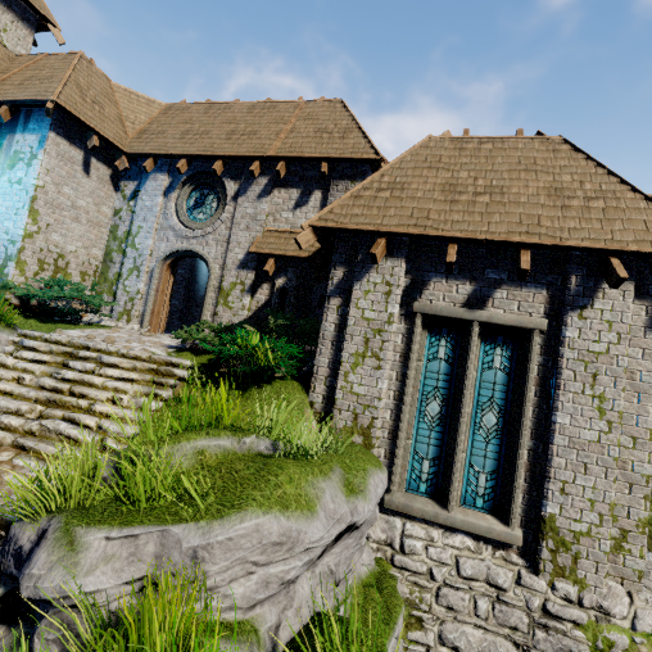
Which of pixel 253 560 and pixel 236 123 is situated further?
pixel 236 123

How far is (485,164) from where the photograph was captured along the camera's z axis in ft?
30.2

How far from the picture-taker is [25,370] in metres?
8.38

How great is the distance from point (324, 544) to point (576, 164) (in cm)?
893

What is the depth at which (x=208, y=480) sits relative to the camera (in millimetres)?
4088

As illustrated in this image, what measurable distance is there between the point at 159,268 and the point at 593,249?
11.7m

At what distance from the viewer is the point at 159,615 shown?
10.4 feet

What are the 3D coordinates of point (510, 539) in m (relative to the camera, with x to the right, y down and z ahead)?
(3.11, 3.63, 7.49)

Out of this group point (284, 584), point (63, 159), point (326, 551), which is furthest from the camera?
point (63, 159)

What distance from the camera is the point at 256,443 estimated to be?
211 inches

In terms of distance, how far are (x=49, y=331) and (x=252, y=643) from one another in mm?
9592

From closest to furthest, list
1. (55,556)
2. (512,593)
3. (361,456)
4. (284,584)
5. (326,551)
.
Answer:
(55,556)
(284,584)
(326,551)
(361,456)
(512,593)

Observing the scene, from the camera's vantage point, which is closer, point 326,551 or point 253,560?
point 253,560

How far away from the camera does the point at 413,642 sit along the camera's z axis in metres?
7.30

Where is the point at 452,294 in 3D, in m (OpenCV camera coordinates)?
(2.44, -0.65, 8.21)

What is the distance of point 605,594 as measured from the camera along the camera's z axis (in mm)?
7095

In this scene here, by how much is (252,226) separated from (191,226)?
226 cm

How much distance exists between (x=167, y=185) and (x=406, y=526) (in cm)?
1224

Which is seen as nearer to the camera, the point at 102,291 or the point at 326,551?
the point at 326,551

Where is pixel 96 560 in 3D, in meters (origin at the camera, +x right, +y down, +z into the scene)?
(-1.97, 1.99, 3.48)

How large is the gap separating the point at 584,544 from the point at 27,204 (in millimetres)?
15039

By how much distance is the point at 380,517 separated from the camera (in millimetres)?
7935

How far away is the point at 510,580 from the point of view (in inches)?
288
